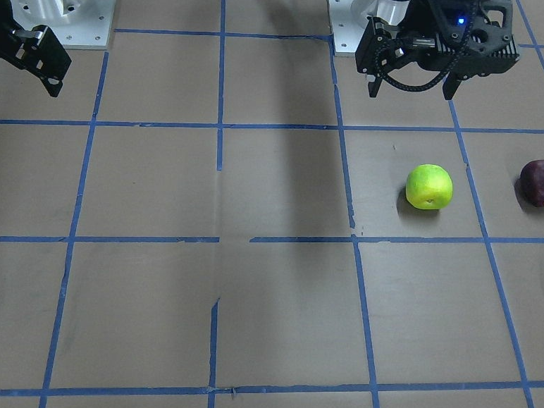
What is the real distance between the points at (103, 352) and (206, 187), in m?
0.32
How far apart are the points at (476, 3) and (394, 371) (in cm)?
55.8
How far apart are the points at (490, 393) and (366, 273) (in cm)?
25.3
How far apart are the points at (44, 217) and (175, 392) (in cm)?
37.5
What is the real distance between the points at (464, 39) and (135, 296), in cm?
62.4
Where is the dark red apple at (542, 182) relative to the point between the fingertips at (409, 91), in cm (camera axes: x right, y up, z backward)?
32.1, -12.0, -27.1
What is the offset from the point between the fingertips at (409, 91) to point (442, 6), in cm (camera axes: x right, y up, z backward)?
-1.5, 5.5, 14.9
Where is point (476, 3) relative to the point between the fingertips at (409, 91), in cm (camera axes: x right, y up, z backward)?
1.5, 5.7, 15.1
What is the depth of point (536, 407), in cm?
74.4
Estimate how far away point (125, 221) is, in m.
0.86
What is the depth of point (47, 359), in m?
0.74
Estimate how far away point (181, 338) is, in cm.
76.7
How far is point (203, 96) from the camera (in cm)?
100.1
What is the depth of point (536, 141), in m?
0.99
